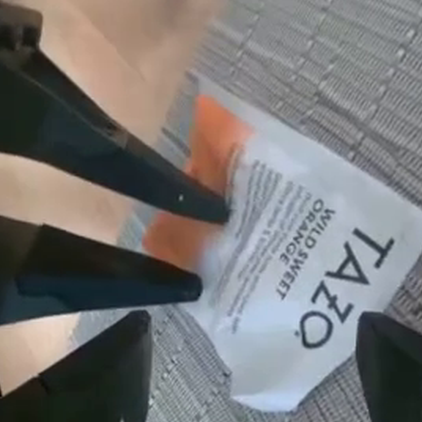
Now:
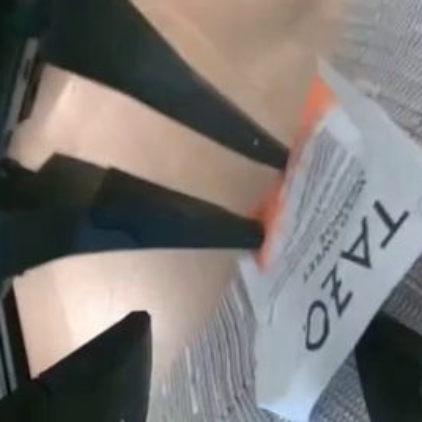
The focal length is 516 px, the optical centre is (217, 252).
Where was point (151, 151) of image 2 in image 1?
hidden
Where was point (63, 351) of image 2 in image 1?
[21, 345]
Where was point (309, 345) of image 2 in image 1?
moved
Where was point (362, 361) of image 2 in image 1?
on the gripper
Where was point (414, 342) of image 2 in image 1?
on the gripper
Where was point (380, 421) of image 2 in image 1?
on the gripper
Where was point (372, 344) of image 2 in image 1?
on the gripper
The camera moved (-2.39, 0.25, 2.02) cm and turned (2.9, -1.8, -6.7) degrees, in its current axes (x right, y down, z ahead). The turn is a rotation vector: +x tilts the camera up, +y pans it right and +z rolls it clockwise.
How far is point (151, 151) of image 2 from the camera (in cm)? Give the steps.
In image 1: hidden, so can't triangulate
Estimated depth ≈ 20.8 cm
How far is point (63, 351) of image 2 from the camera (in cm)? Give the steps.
In image 1: (21, 345)
Lens distortion: small
Corrected for the turn = (21, 345) rotated by (-2.9, 1.8, 6.7) degrees = (27, 348)
Disparity in x = 27 - 63 = -36 px
Pixels from centre = 27 - 217 = -190 px
Depth = (focal length * move right - pixels from centre * move ahead) / disparity = (516 * (-2.39) - (-190) * 2.02) / (-36) = (-1233.24 - (-383.8)) / (-36) = -849.44 / (-36) = 23.6 cm
